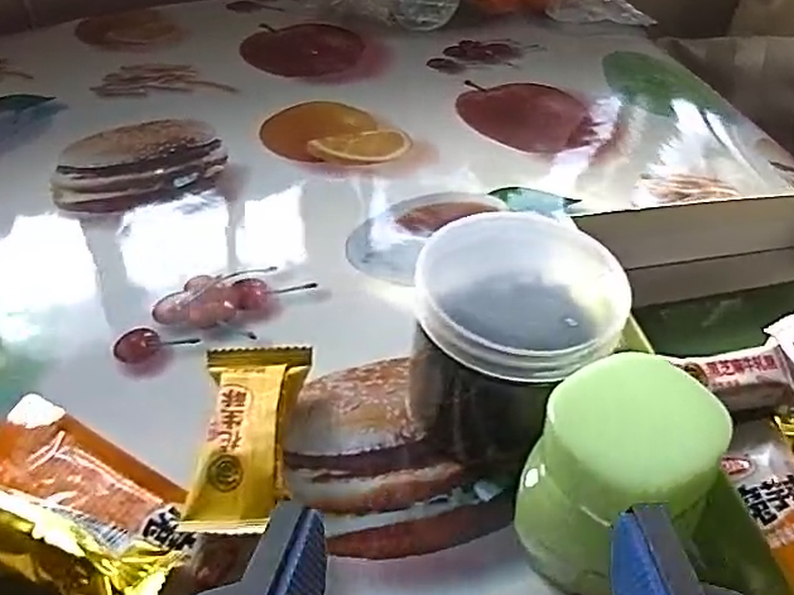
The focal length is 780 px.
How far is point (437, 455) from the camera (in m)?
0.27
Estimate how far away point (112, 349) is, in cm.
28.1
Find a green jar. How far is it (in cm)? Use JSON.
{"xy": [631, 433], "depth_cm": 20.3}
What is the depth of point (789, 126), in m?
0.65
